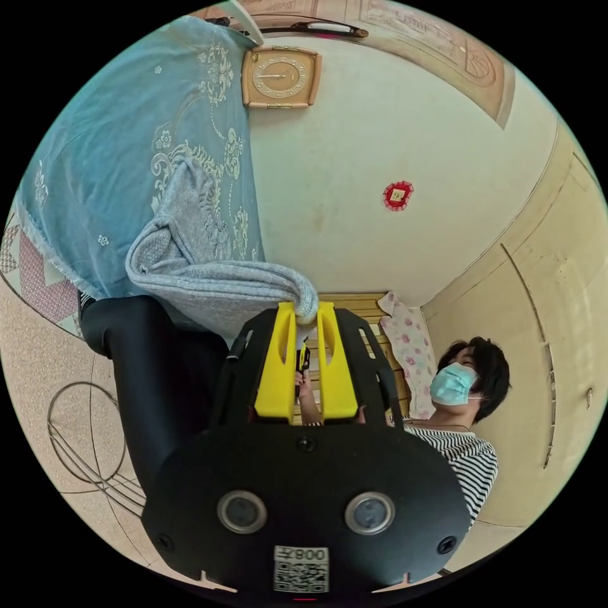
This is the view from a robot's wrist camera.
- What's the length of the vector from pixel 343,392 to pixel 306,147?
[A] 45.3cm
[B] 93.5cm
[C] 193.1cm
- B
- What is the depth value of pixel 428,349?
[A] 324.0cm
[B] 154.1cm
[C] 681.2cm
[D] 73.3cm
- B
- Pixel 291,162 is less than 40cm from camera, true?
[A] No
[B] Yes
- A
